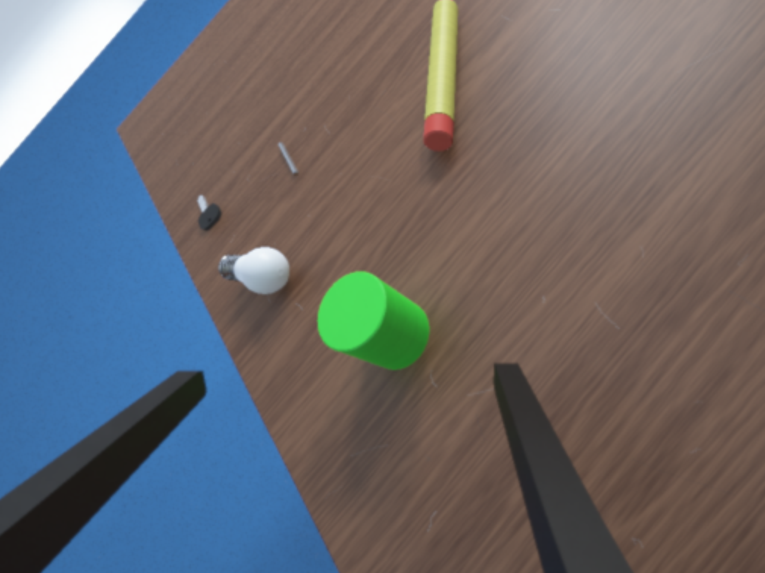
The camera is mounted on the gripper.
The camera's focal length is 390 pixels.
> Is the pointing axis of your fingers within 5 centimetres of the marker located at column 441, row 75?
No
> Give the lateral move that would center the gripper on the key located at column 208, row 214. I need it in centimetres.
15.5 centimetres to the left
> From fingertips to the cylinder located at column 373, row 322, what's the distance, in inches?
1.6 inches
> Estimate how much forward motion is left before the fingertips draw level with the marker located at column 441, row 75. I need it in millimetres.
153 millimetres
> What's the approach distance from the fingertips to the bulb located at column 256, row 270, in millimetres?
113 millimetres
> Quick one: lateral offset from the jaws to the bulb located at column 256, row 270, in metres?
0.076 metres to the left
